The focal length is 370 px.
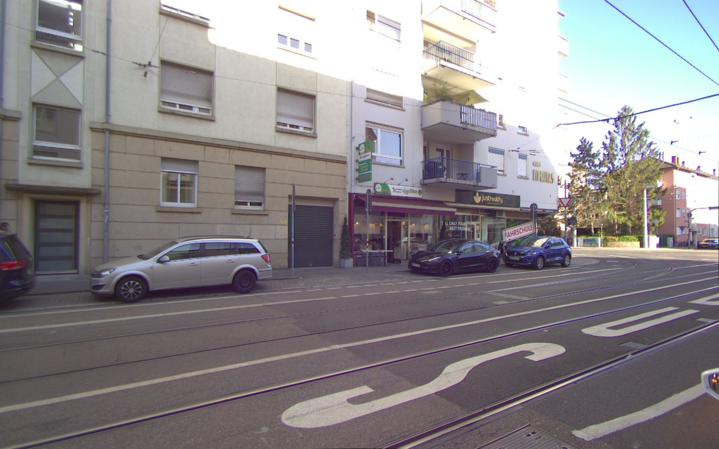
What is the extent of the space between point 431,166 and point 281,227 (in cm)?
805

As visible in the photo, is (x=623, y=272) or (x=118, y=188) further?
(x=623, y=272)

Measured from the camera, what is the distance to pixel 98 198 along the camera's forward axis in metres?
11.6

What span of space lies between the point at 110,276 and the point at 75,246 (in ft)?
14.7

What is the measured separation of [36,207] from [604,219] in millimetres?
69730

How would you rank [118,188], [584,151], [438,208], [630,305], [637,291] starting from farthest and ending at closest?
[584,151]
[438,208]
[118,188]
[637,291]
[630,305]

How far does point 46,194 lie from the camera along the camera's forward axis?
1093 cm

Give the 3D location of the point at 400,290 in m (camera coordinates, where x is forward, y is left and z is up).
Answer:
(9.53, -0.97, -1.58)

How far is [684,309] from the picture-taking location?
7.30 meters

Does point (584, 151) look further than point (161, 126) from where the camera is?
Yes

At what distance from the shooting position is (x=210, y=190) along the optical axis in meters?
13.5

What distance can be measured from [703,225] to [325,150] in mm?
80524

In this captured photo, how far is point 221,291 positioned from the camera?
33.4 feet

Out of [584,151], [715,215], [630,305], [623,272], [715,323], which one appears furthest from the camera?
[715,215]

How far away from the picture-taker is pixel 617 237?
176ft

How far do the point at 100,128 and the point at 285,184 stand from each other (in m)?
6.30

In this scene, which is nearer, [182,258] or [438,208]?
[182,258]

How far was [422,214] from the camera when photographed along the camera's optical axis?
20.3m

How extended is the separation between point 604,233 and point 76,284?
62.6 meters

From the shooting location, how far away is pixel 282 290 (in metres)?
10.2

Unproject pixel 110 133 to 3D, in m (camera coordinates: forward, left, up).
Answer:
(11.80, 8.05, 2.90)

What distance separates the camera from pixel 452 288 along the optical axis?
9.86 metres

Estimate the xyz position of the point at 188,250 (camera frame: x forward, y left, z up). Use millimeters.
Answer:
(10787, 5068, -652)
